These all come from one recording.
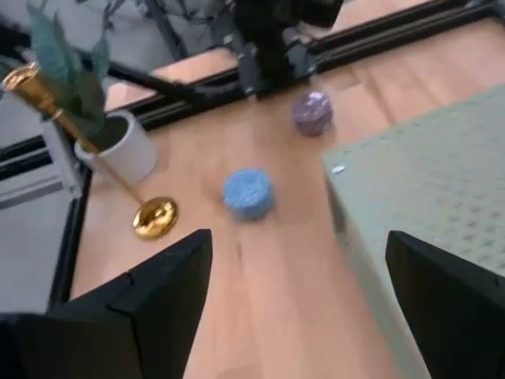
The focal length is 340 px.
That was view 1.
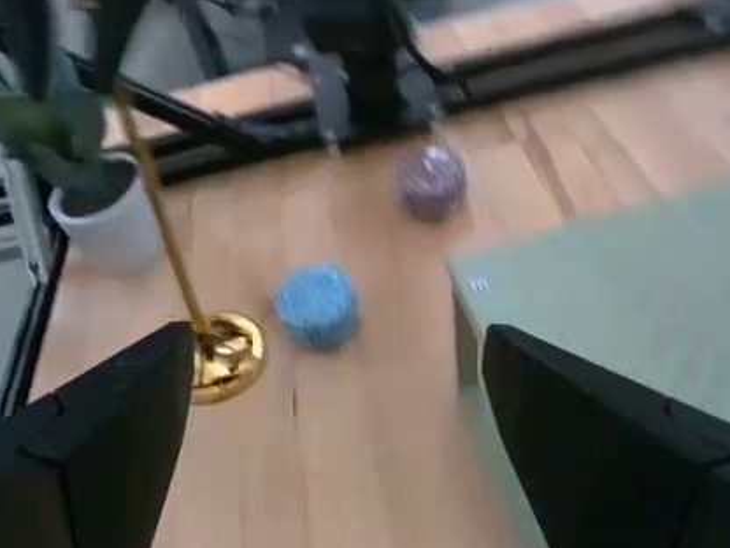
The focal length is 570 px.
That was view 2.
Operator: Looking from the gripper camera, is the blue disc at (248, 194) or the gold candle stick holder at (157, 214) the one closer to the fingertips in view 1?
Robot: The blue disc.
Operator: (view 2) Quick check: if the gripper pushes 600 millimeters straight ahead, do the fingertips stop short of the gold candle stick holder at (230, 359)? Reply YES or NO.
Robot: NO.
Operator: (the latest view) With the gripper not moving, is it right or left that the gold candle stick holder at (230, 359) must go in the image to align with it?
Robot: Right.
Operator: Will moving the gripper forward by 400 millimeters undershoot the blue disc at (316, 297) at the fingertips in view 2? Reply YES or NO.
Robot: NO.
